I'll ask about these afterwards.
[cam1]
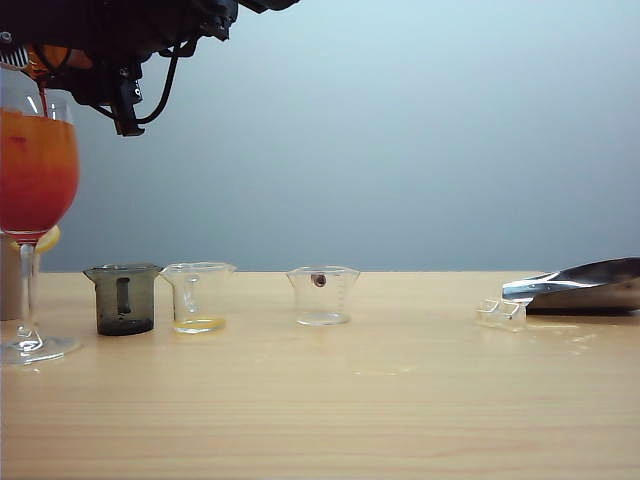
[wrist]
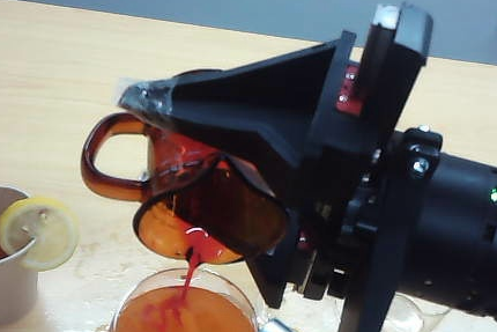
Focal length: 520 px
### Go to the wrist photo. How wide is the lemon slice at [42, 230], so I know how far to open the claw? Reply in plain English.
That'd be about 5.4 centimeters.

